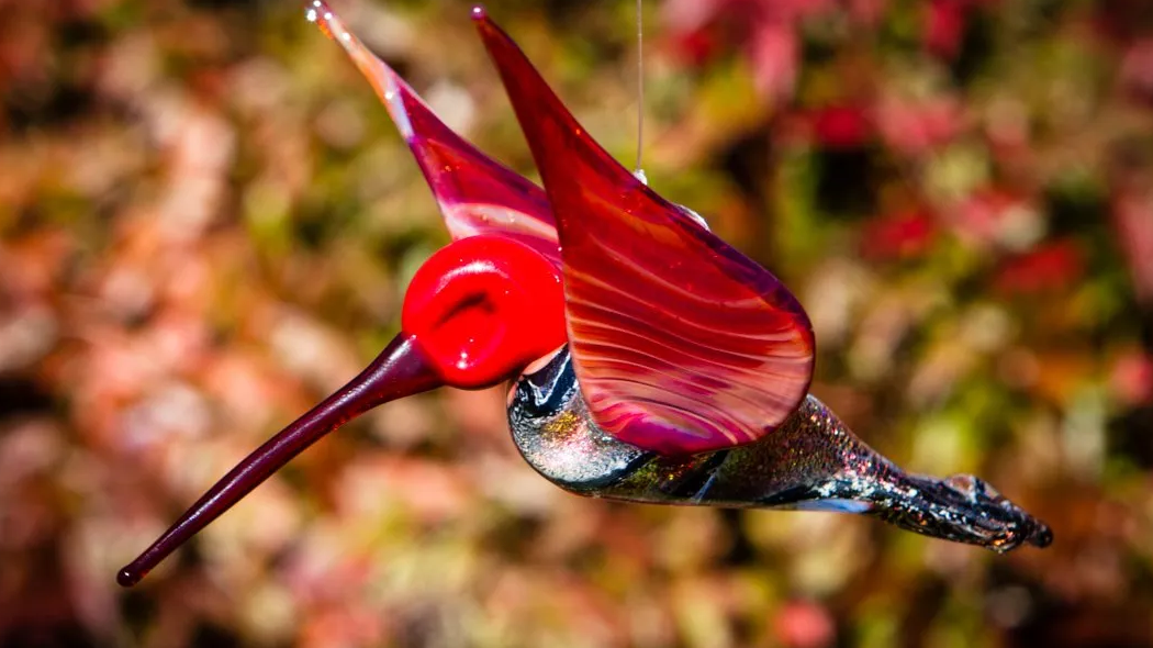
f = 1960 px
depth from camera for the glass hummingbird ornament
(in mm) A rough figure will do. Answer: 240 millimetres
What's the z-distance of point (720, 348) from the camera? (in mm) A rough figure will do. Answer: 242 millimetres
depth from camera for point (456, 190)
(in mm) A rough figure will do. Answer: 269 millimetres
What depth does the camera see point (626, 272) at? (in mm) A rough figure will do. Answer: 235 millimetres
